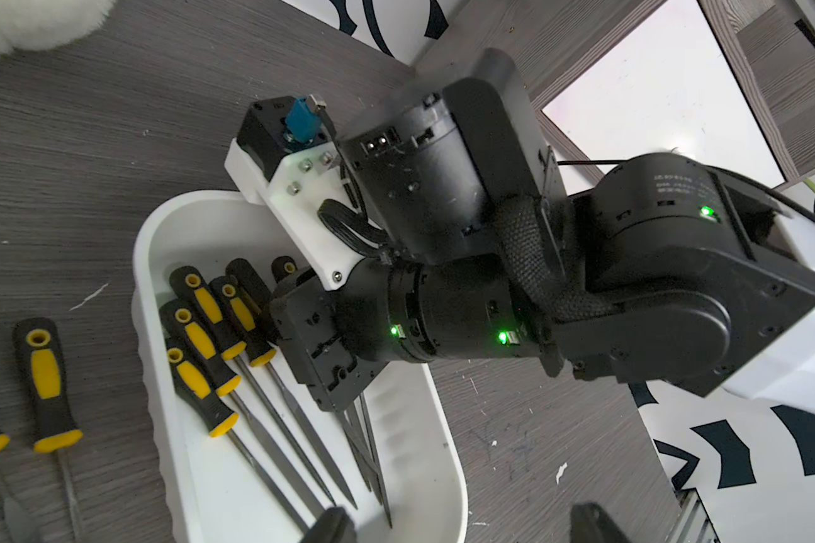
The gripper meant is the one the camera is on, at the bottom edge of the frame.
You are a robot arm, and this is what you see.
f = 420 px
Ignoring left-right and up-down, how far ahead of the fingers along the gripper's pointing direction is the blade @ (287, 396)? about 0.167m
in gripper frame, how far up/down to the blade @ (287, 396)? 0.103m down
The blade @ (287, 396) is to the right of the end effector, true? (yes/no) no
